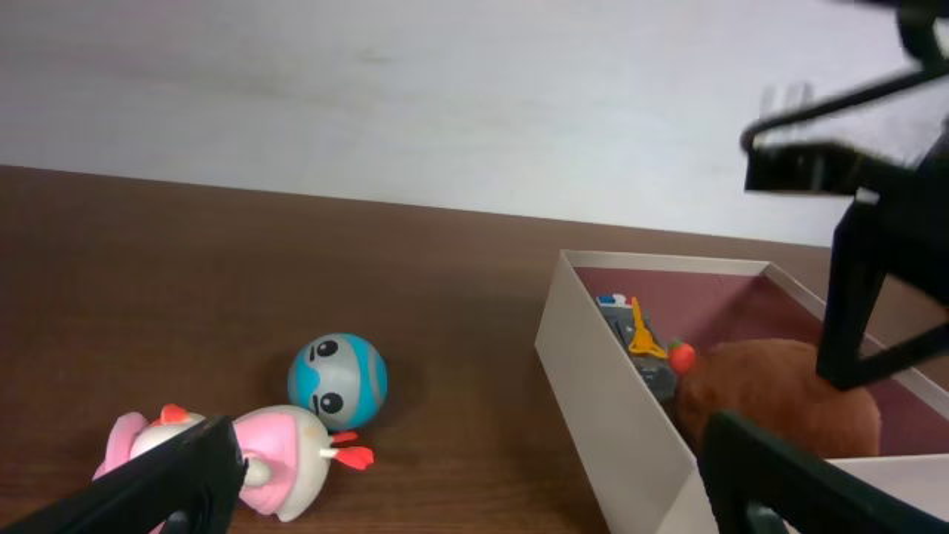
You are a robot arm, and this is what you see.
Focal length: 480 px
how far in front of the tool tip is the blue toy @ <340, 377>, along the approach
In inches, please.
Approximately 5.7 in

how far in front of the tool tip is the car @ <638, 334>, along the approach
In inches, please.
Approximately 8.6 in

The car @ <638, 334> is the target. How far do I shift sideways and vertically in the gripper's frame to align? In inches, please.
Right by 4.6 in; down by 4.8 in

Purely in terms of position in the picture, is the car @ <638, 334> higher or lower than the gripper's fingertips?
Higher

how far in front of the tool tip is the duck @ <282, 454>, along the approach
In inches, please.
Approximately 3.8 in

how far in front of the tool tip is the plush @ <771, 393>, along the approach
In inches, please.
Approximately 6.3 in

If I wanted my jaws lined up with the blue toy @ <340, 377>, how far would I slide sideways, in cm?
Left by 7.6 cm

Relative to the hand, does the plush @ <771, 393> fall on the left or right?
Right

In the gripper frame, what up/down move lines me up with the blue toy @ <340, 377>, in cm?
Down by 10.3 cm

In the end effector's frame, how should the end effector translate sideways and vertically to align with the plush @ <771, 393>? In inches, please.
Right by 7.2 in; down by 5.0 in

